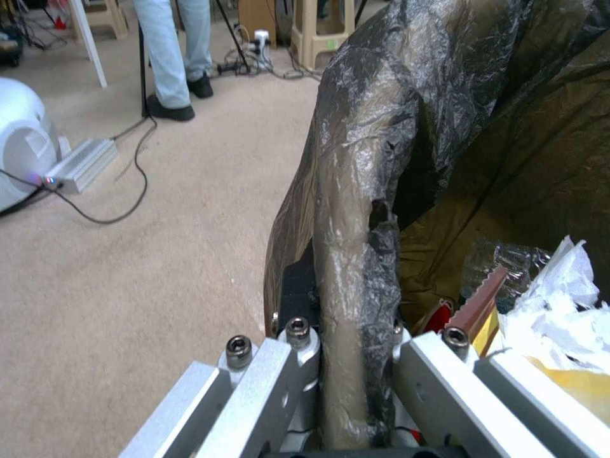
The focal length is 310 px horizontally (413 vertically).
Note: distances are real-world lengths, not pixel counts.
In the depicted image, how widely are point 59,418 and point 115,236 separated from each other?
421mm

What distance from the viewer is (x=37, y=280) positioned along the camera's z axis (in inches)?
31.35

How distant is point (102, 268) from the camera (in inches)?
32.69

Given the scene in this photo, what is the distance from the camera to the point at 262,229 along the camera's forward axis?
0.947 meters

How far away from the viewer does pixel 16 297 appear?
76.0 centimetres

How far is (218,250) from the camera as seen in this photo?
0.888 meters

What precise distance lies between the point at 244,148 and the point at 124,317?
67.6 cm

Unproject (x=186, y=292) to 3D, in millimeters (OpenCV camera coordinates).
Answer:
(-299, 114, 789)

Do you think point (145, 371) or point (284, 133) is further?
point (284, 133)

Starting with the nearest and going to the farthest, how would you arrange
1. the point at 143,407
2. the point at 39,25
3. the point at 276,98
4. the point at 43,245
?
the point at 143,407 → the point at 43,245 → the point at 276,98 → the point at 39,25

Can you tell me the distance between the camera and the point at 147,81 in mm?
1639

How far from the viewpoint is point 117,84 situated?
64.11 inches

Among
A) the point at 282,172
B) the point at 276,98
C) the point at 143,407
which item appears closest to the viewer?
the point at 143,407

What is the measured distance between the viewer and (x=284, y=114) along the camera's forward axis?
144.1 centimetres

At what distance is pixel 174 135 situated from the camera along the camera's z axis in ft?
4.260

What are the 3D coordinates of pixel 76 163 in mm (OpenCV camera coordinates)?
(-803, -185, 1084)

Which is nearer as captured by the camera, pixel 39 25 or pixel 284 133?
pixel 284 133

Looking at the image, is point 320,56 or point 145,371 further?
point 320,56

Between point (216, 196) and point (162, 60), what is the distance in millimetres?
600

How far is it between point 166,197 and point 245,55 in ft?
3.601

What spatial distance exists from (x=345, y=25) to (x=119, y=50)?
1.444 metres

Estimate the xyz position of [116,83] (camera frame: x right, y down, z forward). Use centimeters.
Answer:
(-100.0, -59.9, 164.0)

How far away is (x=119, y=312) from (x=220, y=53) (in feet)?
5.168
